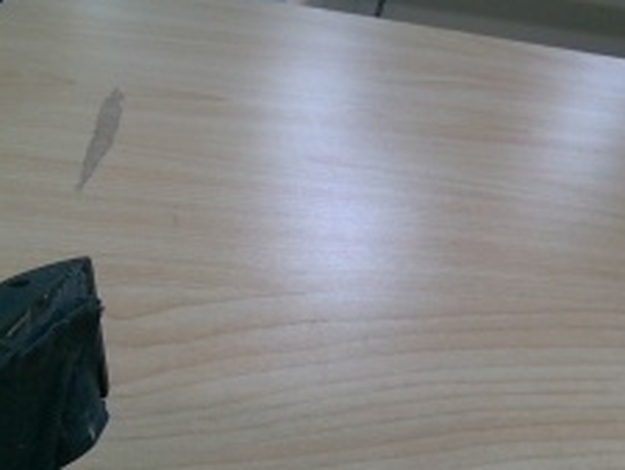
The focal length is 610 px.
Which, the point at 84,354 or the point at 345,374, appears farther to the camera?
the point at 345,374

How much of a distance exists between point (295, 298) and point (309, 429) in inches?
2.03

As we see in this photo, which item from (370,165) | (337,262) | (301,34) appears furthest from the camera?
(301,34)

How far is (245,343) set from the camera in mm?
177

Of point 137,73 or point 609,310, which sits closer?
point 609,310

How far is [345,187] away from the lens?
10.32 inches

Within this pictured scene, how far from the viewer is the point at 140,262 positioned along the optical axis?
199 mm

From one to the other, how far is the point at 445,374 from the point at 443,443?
26 mm

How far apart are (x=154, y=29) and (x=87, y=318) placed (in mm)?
335

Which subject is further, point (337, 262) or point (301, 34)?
point (301, 34)

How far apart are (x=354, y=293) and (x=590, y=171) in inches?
7.55

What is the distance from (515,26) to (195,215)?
1610 millimetres

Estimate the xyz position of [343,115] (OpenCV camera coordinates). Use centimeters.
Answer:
(1.7, -6.3, 32.6)

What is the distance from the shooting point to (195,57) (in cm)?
35.7

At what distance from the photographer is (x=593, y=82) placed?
1.531ft

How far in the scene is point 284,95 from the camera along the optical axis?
0.333 meters

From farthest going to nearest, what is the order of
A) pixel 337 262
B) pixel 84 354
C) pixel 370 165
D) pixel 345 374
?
1. pixel 370 165
2. pixel 337 262
3. pixel 345 374
4. pixel 84 354

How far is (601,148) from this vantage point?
354 millimetres

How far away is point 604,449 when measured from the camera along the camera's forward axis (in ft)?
0.543

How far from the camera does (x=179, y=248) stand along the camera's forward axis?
0.685ft

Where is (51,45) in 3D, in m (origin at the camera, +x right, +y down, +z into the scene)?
(-0.138, -0.100, 0.332)

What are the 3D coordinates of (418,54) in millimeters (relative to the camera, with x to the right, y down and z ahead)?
(77, -130, 439)

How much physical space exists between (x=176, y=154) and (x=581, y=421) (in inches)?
7.32
